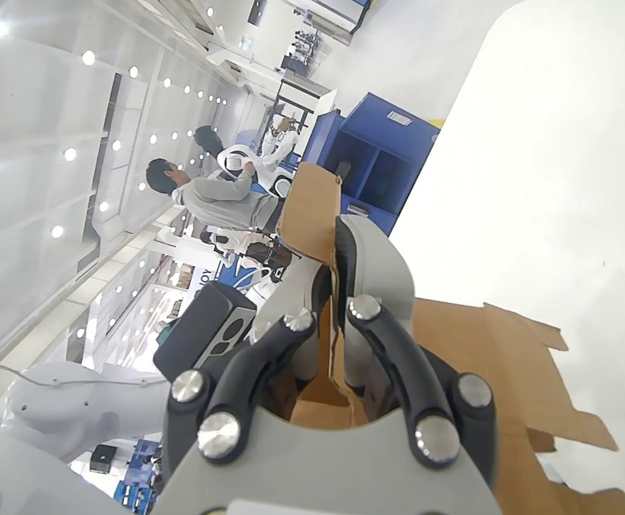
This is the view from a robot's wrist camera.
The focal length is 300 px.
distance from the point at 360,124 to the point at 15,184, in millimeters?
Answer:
Approx. 4323 millimetres
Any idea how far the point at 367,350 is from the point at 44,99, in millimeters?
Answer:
Approx. 4916 millimetres
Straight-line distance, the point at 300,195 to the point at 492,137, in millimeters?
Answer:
Approx. 504 millimetres
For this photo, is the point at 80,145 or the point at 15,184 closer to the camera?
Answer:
The point at 15,184
